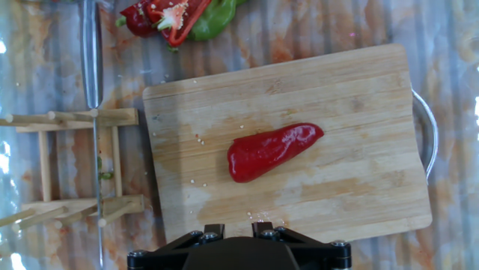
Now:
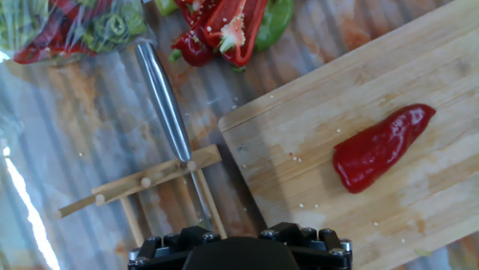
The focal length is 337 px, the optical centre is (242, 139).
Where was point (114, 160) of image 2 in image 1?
[44, 97]
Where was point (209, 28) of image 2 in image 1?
[153, 6]
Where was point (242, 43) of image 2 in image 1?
[179, 27]
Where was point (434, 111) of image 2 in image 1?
[323, 133]
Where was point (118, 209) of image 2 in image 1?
[35, 141]
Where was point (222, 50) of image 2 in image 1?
[159, 28]
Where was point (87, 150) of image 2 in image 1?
[24, 81]
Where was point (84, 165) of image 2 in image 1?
[17, 94]
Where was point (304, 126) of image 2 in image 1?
[214, 115]
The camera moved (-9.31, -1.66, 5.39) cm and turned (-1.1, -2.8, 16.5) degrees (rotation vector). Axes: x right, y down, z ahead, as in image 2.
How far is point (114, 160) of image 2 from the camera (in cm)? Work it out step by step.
Same point in image 1: (44, 97)
Lens distortion: small
With the camera's turn undone = (44, 97) rotated by (1.1, 2.8, -16.5) degrees = (61, 146)
Disparity in x = 61 - 114 = -53 px
Pixels from centre = 61 - 242 = -181 px
Depth = (focal length * move right - pixels from centre * move ahead) / disparity = (337 * (-9.31) - (-181) * 5.39) / (-53) = (-3137.47 - (-975.59)) / (-53) = -2161.88 / (-53) = 40.8 cm
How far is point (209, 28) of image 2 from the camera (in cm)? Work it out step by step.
Same point in image 1: (153, 6)
Lens distortion: small
With the camera's turn undone = (153, 6) rotated by (1.1, 2.8, -16.5) degrees = (135, 29)
Disparity in x = 135 - 209 = -74 px
Pixels from centre = 135 - 242 = -107 px
Depth = (focal length * move right - pixels from centre * move ahead) / disparity = (337 * (-9.31) - (-107) * 5.39) / (-74) = (-3137.47 - (-576.73)) / (-74) = -2560.74 / (-74) = 34.6 cm
